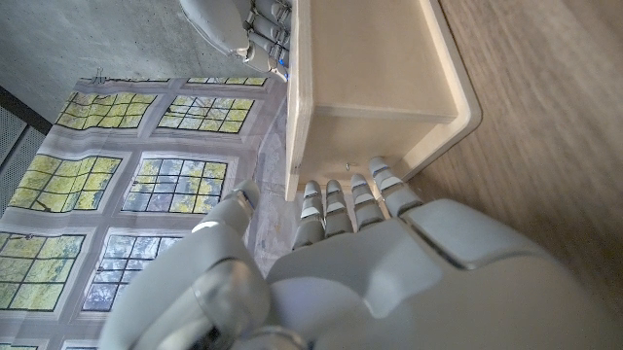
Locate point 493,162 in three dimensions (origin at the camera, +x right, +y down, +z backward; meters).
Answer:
(0.104, -0.009, -0.121)

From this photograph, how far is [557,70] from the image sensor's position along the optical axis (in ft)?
0.310

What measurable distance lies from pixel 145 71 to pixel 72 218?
734 millimetres

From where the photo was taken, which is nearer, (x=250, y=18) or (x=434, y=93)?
(x=434, y=93)

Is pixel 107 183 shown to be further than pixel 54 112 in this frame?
No

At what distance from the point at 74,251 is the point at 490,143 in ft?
2.864

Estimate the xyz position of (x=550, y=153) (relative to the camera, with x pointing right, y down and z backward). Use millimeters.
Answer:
(108, -11, -96)

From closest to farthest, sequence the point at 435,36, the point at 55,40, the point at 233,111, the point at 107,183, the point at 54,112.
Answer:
the point at 435,36, the point at 107,183, the point at 233,111, the point at 55,40, the point at 54,112

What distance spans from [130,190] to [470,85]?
32.41 inches

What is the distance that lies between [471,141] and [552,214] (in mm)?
54

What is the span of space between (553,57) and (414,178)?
94 mm

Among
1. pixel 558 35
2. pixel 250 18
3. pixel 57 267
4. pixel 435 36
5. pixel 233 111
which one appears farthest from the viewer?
pixel 233 111

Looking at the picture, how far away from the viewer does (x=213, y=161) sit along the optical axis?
2.352 ft

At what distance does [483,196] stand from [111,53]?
1.400m

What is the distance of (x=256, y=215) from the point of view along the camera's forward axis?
2.168 ft

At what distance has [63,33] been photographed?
2.944ft

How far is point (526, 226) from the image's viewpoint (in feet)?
0.341

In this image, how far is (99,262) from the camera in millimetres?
563

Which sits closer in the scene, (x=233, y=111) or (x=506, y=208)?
(x=506, y=208)

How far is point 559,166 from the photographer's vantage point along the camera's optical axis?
0.304 feet

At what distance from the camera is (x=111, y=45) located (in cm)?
93.8

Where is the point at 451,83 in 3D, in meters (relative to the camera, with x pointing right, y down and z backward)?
(0.086, -0.054, -0.129)

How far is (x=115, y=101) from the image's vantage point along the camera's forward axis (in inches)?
32.41
